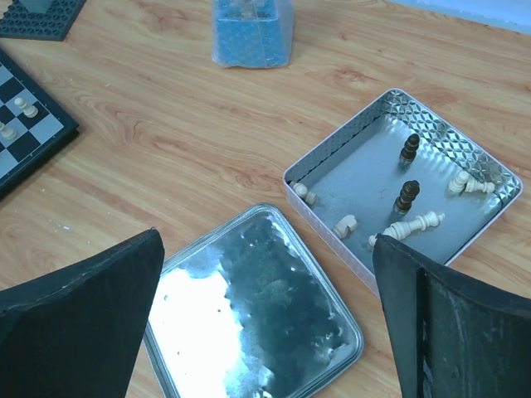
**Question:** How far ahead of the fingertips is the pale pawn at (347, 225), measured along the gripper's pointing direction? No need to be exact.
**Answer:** 0.13 meters

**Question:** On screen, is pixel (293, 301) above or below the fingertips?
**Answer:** below

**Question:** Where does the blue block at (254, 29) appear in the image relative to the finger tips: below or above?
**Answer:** above

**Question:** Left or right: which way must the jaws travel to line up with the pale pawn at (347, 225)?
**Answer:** right

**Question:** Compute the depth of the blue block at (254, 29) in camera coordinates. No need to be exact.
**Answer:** 0.44 meters

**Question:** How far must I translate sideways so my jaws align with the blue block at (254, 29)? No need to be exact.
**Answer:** left: 0.03 meters

